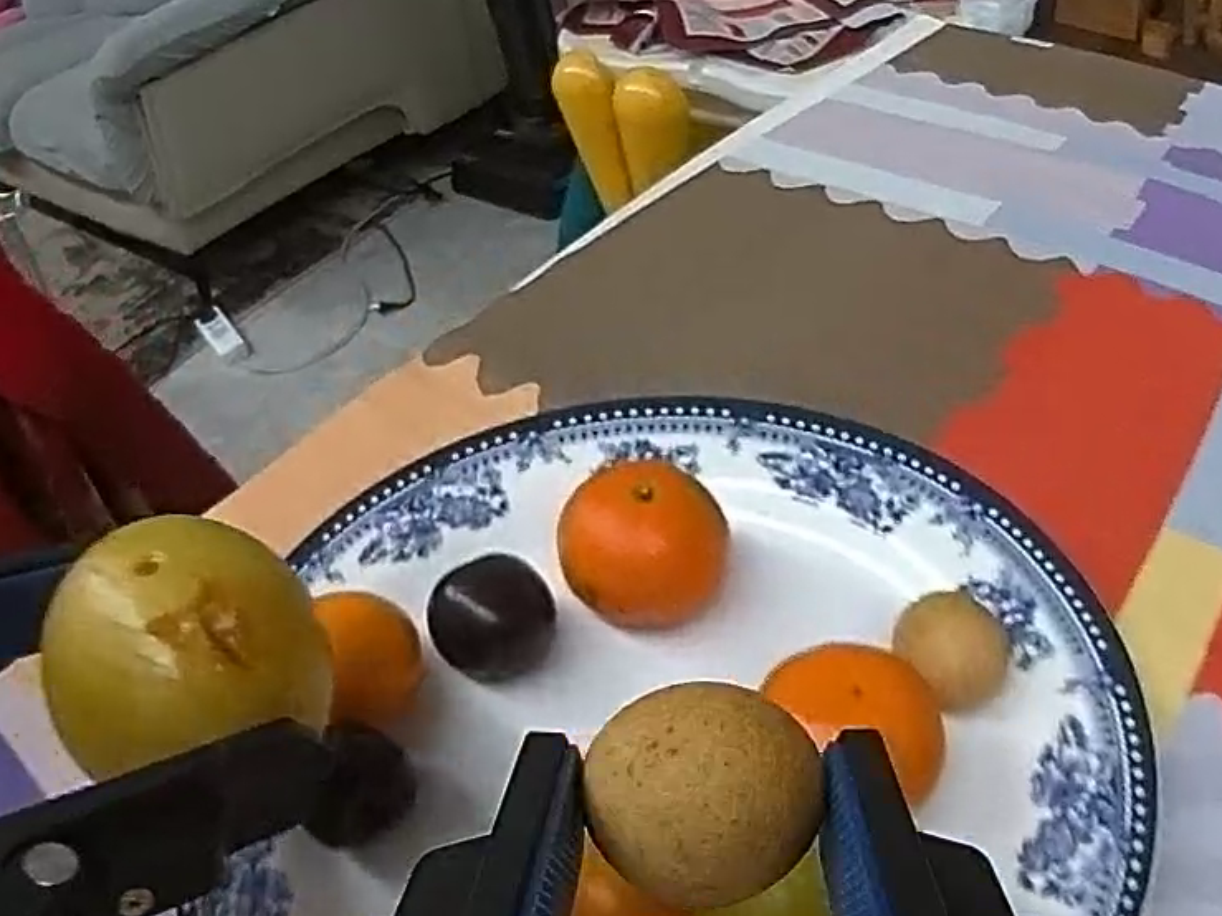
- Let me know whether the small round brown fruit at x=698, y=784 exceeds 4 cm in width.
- No.
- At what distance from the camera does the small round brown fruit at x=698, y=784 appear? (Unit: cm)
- Around 10.7 cm.
